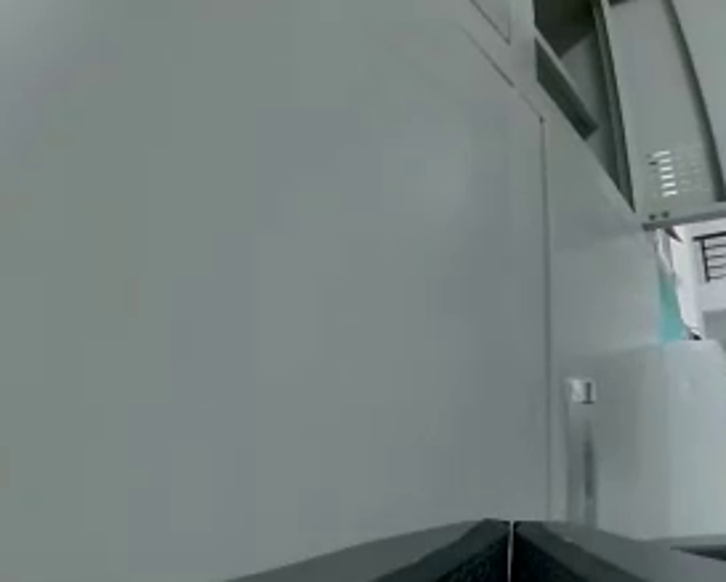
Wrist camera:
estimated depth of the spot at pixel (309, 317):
10 centimetres
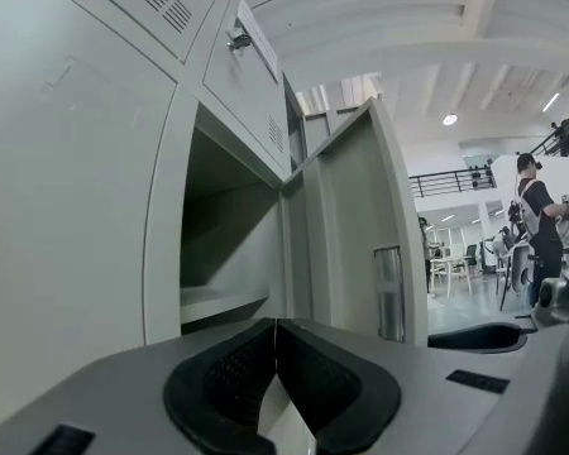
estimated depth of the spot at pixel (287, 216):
38 centimetres
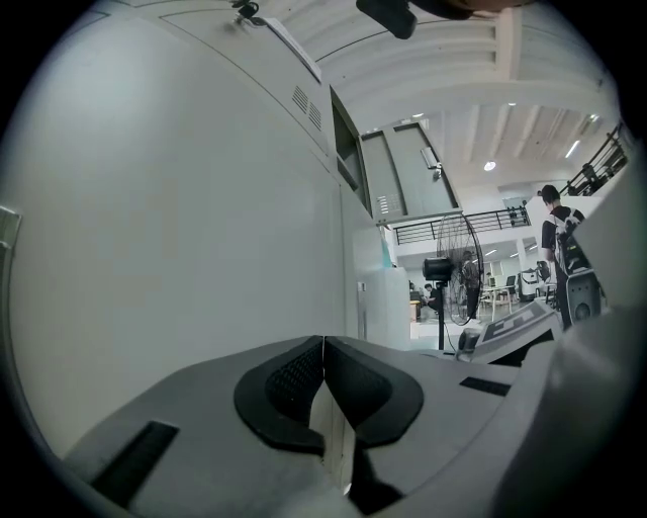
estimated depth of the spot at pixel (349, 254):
21 centimetres
